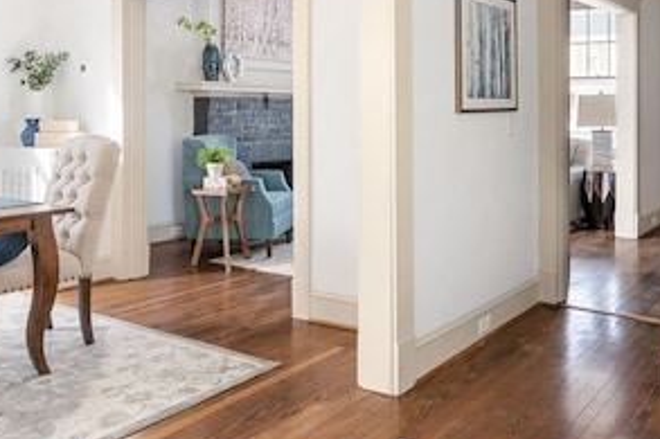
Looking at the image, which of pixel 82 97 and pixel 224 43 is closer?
pixel 82 97

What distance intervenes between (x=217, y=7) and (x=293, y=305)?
3501 mm

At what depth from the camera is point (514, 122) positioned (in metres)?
3.94

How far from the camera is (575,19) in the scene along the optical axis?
7.48m

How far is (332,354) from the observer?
367 cm

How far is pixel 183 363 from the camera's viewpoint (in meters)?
3.64

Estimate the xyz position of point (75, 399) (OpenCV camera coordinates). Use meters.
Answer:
(-1.04, 0.74, 3.30)

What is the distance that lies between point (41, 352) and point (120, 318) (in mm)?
925

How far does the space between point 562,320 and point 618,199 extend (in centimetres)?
285

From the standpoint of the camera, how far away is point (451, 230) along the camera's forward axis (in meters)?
3.45

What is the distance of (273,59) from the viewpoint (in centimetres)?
717

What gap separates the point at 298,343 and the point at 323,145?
1.15m

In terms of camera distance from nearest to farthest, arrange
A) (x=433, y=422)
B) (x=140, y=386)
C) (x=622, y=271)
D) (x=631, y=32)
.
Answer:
(x=433, y=422), (x=140, y=386), (x=622, y=271), (x=631, y=32)

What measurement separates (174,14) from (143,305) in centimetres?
286

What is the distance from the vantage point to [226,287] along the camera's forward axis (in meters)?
5.14

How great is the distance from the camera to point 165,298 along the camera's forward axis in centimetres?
490

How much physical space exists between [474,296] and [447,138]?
0.91 m

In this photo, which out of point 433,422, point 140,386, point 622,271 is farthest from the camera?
point 622,271

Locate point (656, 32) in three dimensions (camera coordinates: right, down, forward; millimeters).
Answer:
(3529, -2004, 6526)

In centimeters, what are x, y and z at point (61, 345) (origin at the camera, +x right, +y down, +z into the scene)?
(-135, 63, 403)

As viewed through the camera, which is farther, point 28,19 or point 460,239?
point 28,19

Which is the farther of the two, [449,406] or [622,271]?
[622,271]

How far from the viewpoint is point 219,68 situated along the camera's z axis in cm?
643
